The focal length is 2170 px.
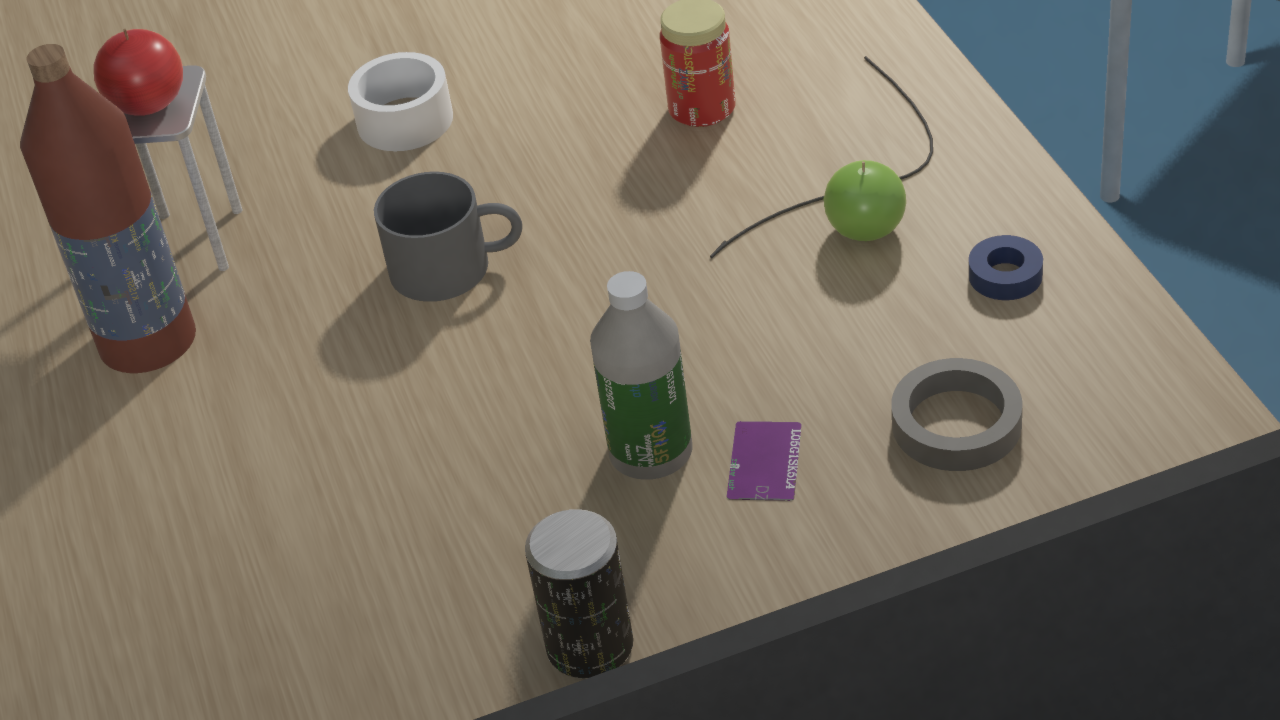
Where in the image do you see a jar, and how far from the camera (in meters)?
(697, 62), 2.014 meters

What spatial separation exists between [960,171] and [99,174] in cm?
76.6

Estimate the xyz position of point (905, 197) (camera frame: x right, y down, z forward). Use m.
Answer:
(0.233, -0.143, 1.909)

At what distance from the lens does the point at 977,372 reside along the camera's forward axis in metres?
1.764

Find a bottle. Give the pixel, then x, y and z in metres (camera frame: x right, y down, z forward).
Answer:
[104,219], at (-0.441, -0.116, 1.787)

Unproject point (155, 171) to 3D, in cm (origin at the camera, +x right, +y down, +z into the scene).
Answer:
(-45.2, -17.6, 202.6)

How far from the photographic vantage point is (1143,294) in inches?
72.63

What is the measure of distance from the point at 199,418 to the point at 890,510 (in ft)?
1.960

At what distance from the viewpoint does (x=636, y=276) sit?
165.5cm

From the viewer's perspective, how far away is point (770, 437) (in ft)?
5.801

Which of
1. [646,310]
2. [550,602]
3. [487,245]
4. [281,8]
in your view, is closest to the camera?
[550,602]

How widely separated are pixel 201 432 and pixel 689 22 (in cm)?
58.5

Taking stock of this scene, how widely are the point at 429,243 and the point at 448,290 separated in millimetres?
58

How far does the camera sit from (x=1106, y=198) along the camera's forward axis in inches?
123.92

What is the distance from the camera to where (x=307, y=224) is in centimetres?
203.0

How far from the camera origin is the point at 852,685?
4.338 ft

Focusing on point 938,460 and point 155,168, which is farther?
point 155,168

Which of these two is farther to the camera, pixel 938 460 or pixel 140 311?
pixel 140 311

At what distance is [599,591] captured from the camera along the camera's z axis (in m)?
1.545
